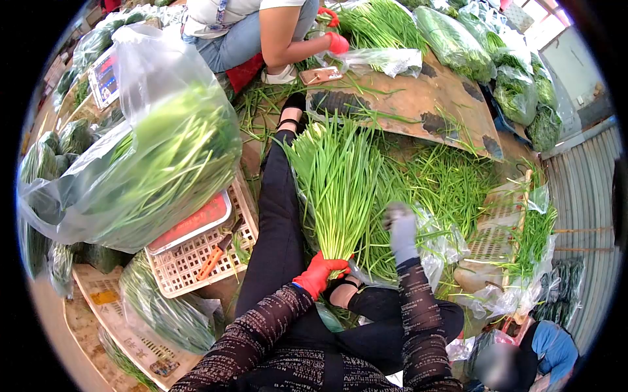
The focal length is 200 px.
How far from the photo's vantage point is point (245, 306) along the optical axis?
1.297ft

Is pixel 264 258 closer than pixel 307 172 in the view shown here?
Yes

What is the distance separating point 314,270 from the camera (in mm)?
438

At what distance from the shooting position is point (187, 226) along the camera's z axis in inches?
15.77

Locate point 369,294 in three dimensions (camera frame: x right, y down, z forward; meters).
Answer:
(0.143, 0.277, 0.535)

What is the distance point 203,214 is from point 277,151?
29.2 cm

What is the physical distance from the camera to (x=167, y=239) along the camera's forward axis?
382 millimetres

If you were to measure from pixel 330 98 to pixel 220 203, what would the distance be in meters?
0.556

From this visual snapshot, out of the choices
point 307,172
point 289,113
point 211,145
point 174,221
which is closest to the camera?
point 211,145

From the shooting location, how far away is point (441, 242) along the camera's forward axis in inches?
25.00

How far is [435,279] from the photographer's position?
573 mm

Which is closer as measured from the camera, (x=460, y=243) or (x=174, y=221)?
(x=174, y=221)

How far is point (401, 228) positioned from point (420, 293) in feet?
0.477

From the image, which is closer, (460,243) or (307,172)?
(307,172)

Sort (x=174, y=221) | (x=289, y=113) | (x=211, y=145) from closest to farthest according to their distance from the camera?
1. (x=211, y=145)
2. (x=174, y=221)
3. (x=289, y=113)

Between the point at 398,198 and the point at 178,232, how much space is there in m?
0.697

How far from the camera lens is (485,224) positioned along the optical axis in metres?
0.701

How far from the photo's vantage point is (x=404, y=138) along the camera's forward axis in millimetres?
825

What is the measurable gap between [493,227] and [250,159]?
41.96 inches

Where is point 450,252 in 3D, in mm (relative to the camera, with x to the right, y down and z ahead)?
(560, 222, 711)

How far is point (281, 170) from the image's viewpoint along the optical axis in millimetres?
568

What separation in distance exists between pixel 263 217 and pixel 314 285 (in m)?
0.225

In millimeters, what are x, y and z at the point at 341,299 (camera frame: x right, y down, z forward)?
(65, 301, 557)
